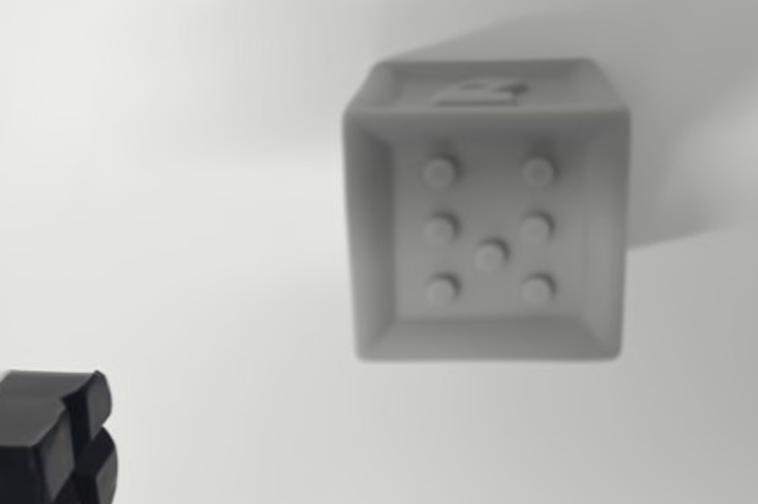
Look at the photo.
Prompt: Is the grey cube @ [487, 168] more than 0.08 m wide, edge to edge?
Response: no

